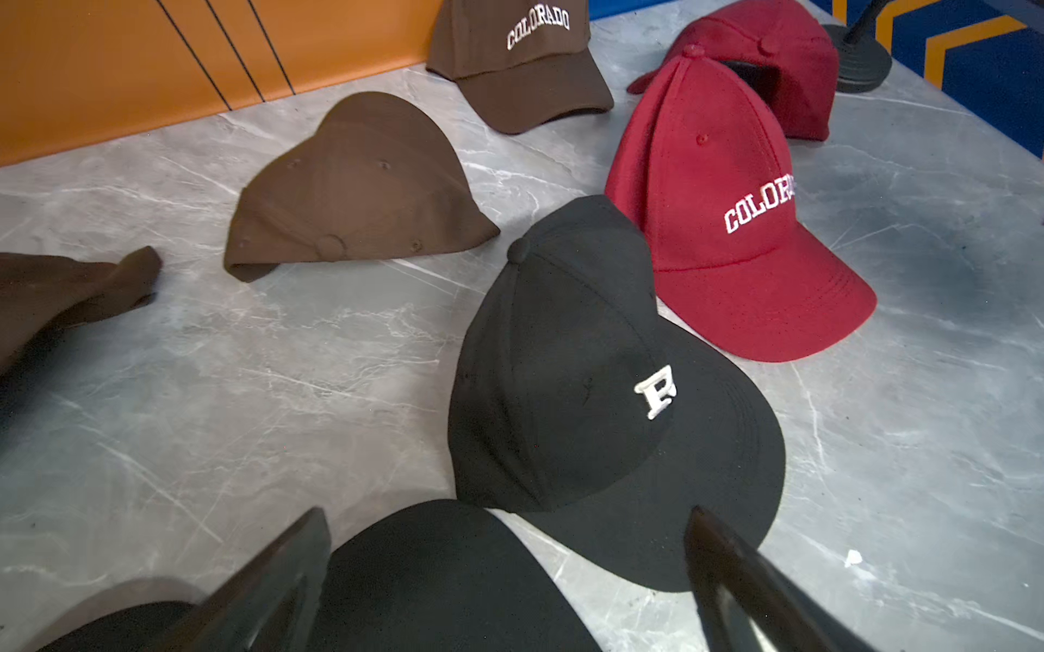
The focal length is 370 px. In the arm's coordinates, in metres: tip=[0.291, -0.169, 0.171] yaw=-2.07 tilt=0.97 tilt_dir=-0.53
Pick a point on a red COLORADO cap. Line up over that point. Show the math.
Red COLORADO cap: at (752, 281)
Spot straight below the gripper: (502, 531)
Offset right in the image ≈ 0.200 m
Offset up in the image ≈ 0.162 m
Image right, in the arm's axes = (cos(yaw), sin(yaw)) = (cos(-2.07), sin(-2.07)) = (-0.479, -0.878)
Image up, in the arm's axes = (-sin(yaw), cos(yaw)) = (0.878, -0.479)
Move = offset right × image right + offset up × image up = 0.200 × (-0.479, -0.878) + 0.162 × (0.878, -0.479) = (0.046, -0.253) m
New position = tip + move = (0.291, -0.169) + (0.046, -0.253) = (0.337, -0.422) m
Length of the move = √(0.046² + (-0.253)²) = 0.257 m
Already lined up (within 0.02 m)? 0.257 ≥ 0.02, so no
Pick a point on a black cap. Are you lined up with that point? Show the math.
Black cap: at (610, 426)
Spot straight below the gripper: (502, 531)
Offset right in the image ≈ 0.059 m
Offset up in the image ≈ 0.046 m
Image right, in the arm's axes = (cos(yaw), sin(yaw)) = (cos(-2.07), sin(-2.07)) = (-0.479, -0.878)
Image up, in the arm's axes = (-sin(yaw), cos(yaw)) = (0.878, -0.479)
Move = offset right × image right + offset up × image up = 0.059 × (-0.479, -0.878) + 0.046 × (0.878, -0.479) = (0.012, -0.074) m
New position = tip + move = (0.291, -0.169) + (0.012, -0.074) = (0.303, -0.243) m
Length of the move = √(0.012² + (-0.074)²) = 0.075 m
Lined up (within 0.02 m)? 0.075 ≥ 0.02, so no
